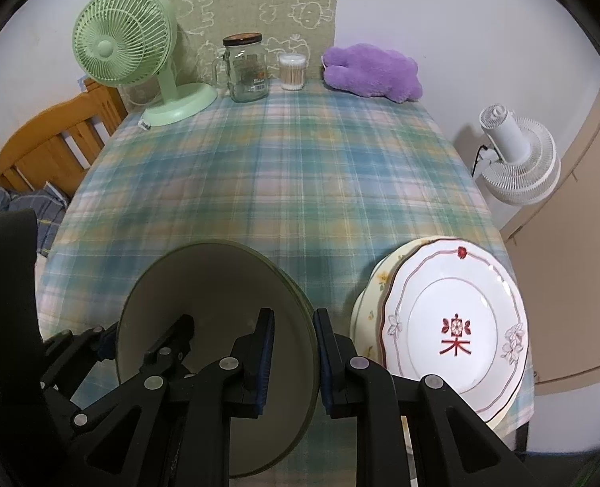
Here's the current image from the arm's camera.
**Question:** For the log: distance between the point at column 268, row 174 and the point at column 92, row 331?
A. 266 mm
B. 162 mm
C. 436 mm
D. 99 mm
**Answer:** A

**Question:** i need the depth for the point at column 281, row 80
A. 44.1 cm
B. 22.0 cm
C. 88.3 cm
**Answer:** A

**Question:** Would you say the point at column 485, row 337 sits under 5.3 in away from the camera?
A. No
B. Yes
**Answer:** A

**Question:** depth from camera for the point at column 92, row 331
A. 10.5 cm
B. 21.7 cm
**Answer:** A

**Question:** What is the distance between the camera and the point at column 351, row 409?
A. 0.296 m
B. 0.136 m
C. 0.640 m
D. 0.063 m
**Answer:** D

